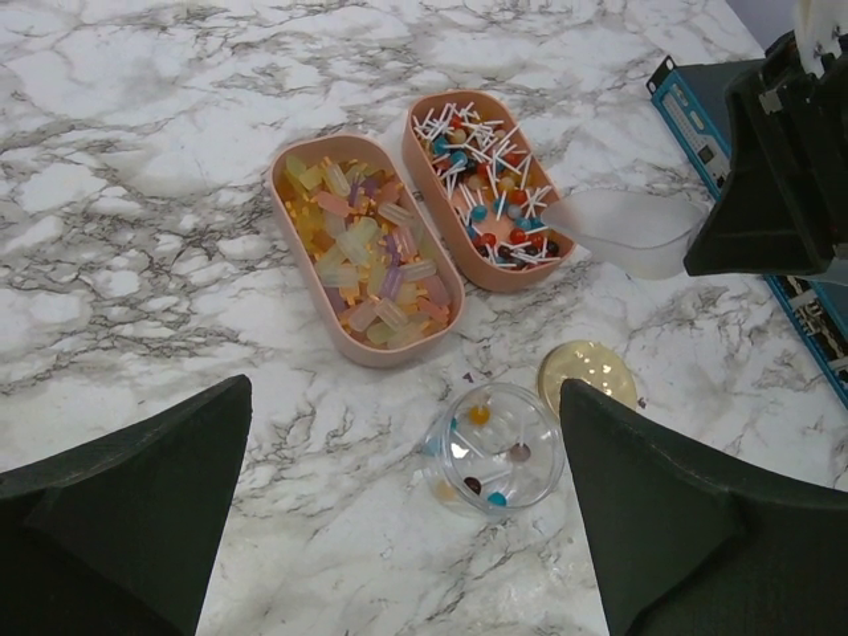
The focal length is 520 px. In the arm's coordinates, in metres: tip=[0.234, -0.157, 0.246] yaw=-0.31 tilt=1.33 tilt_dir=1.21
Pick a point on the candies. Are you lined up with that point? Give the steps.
Candies: at (370, 265)
Spot straight below the gripper: (343, 497)
Gap right in the picture ≈ 0.007 m
Gap up in the picture ≈ 0.166 m
Picture right, in the arm's axes = (cos(yaw), sin(yaw)) = (cos(-0.31), sin(-0.31)) = (0.952, -0.305)
Picture up, in the arm's axes = (-sin(yaw), cos(yaw)) = (0.305, 0.952)
Move = gap right × picture right + gap up × picture up = 0.007 × (0.952, -0.305) + 0.166 × (0.305, 0.952) = (0.057, 0.156) m
New position = tip + move = (0.234, -0.157) + (0.057, 0.156) = (0.291, -0.001) m
Length of the move = √(0.057² + 0.156²) = 0.166 m
Lined up (within 0.02 m)? 0.166 ≥ 0.02, so no
